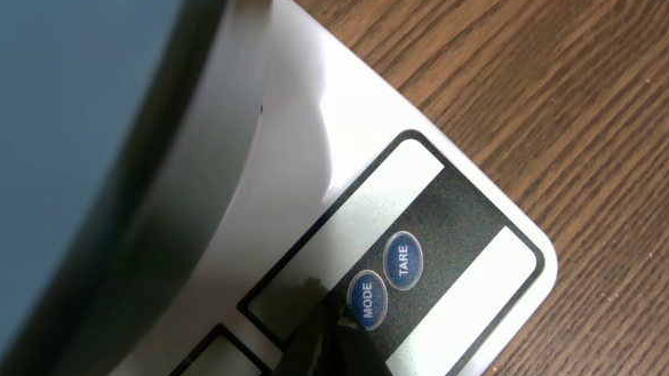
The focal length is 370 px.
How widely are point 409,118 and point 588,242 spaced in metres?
0.073

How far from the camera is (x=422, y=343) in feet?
0.326

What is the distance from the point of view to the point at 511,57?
0.129 meters

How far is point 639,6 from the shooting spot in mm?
131

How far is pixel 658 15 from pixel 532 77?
0.170ft

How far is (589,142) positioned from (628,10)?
0.170 feet

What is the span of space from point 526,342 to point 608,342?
0.026m

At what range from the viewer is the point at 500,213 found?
104 millimetres

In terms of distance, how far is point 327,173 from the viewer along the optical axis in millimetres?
102

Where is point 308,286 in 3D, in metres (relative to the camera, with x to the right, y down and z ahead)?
(-0.007, 0.026, 0.098)

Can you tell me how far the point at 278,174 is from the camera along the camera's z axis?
10.1 cm

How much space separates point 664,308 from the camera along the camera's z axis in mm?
115

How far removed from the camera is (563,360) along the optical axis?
113 millimetres

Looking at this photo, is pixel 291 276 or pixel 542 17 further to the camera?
pixel 542 17

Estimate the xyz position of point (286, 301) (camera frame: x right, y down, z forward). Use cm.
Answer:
(-1.3, 3.0, 9.8)

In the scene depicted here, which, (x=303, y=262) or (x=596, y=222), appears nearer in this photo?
(x=303, y=262)

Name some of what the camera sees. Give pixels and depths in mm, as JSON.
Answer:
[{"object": "TARE button", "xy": [403, 261], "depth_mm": 101}, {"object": "MODE button", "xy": [368, 300], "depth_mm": 99}]
